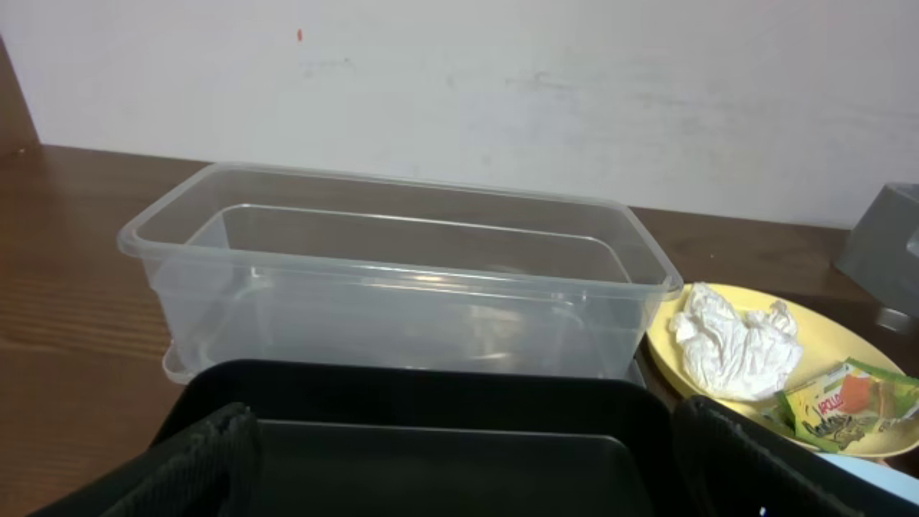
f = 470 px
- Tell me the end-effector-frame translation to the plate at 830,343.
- Right by 30.1 cm; down by 15.6 cm; forward by 23.8 cm
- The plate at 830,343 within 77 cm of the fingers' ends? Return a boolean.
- True
